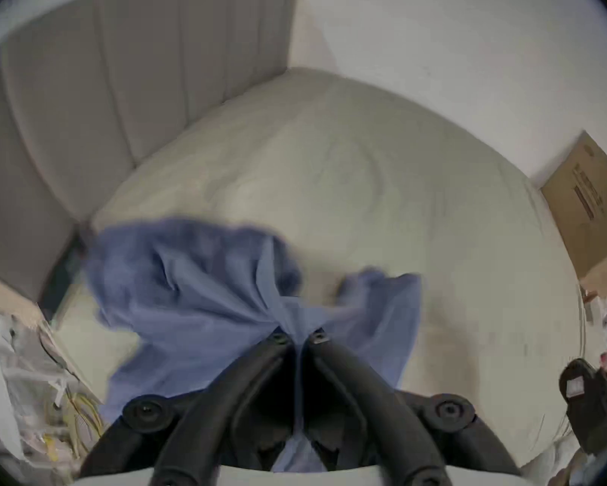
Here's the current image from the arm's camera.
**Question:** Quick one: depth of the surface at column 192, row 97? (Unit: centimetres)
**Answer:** 37 centimetres or so.

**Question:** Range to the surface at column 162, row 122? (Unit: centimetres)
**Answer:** 33 centimetres, roughly.

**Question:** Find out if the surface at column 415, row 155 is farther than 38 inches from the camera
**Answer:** no

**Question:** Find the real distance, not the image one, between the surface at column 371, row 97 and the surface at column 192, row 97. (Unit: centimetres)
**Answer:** Roughly 61 centimetres in a straight line.

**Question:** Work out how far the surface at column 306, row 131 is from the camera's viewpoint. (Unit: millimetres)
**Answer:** The depth is 442 millimetres.

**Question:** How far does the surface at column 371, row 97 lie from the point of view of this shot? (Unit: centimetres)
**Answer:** The depth is 65 centimetres.

